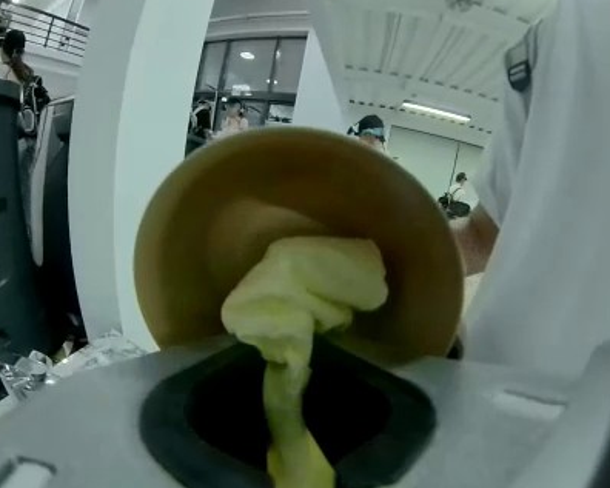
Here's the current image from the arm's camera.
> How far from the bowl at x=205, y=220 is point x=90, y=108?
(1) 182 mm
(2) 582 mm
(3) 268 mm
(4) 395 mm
(2) 582 mm
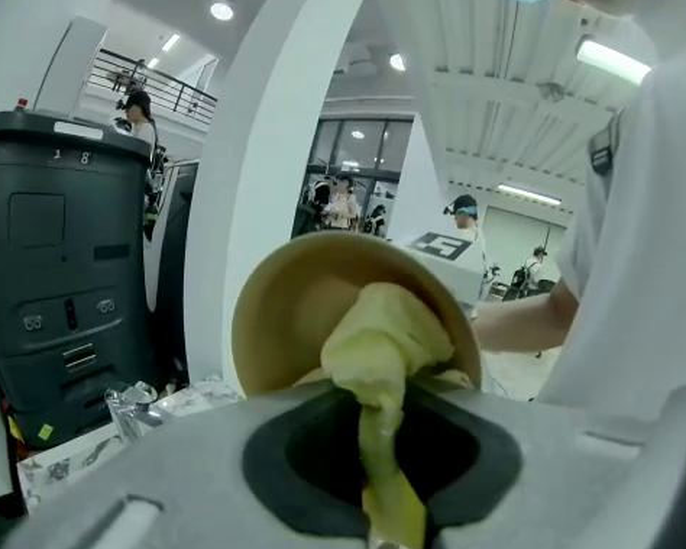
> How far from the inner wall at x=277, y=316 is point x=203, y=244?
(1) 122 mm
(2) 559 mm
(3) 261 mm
(2) 559 mm
